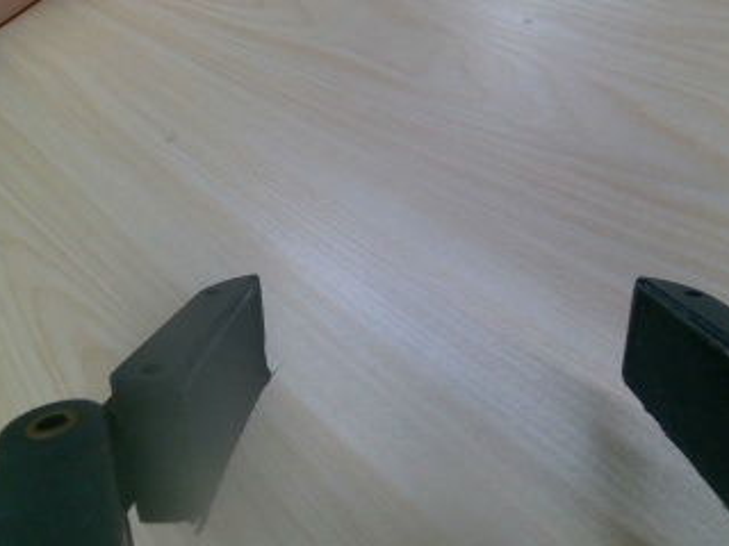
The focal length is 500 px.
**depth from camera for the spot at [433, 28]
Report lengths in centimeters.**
around 21.6 centimeters

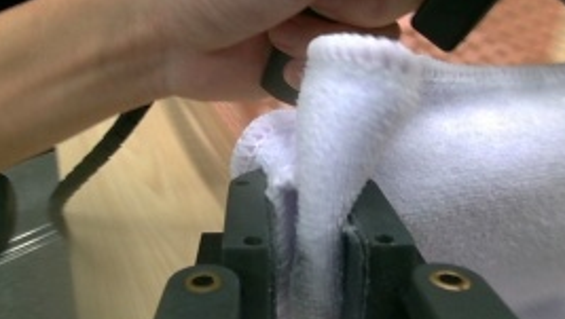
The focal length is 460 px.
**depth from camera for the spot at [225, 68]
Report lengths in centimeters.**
around 19.2 centimeters

